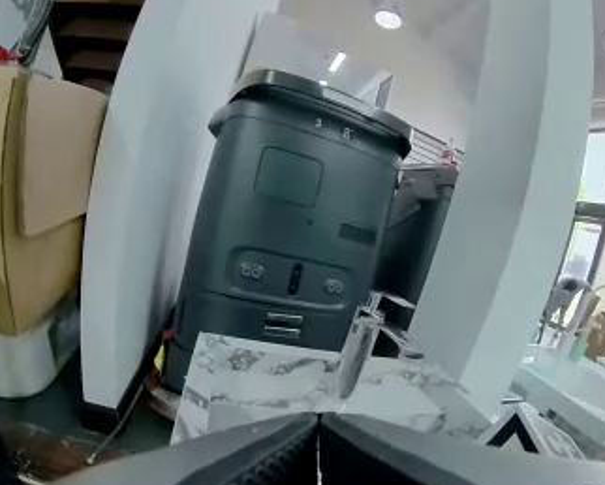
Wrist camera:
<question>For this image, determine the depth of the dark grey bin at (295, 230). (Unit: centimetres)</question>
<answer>Roughly 71.7 centimeters.</answer>
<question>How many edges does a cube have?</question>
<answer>A cube has twelve edges.</answer>
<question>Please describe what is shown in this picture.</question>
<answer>The picture shows an indoor space with a shiny metal faucet on a white marbled surface, a large dark grey container-like unit behind it, white pillars, and a brown cardboard box on the left, with dark gripper fingers at the bottom edge.</answer>
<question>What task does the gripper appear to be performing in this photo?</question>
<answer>Possibly approaching a faucet</answer>
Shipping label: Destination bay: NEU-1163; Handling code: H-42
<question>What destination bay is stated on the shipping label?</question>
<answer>NEU-1163</answer>
